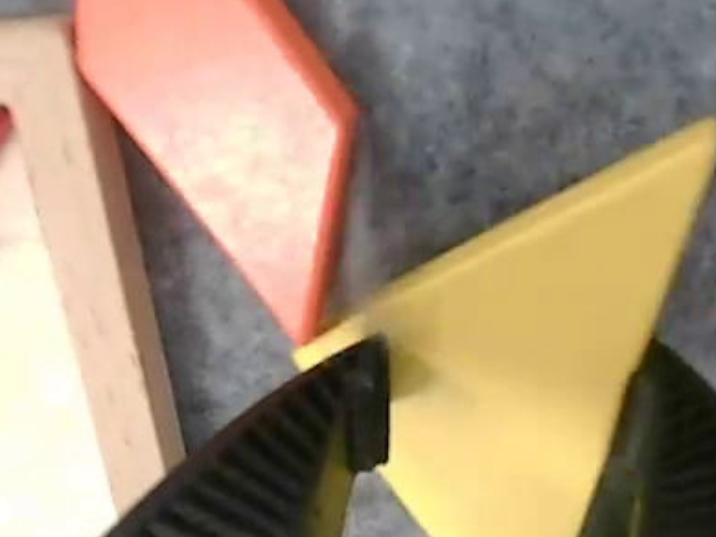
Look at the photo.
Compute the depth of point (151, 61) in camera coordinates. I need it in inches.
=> Approximately 4.2 in.
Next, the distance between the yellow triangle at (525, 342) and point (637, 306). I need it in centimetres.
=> Approximately 1.6 cm.
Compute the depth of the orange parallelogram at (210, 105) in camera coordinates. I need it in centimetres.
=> 10.7 cm or so.
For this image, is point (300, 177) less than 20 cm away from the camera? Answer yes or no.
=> Yes
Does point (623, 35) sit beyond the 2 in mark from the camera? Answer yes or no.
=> Yes
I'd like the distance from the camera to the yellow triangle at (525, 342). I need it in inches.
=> The camera is 4.5 in from the yellow triangle at (525, 342).
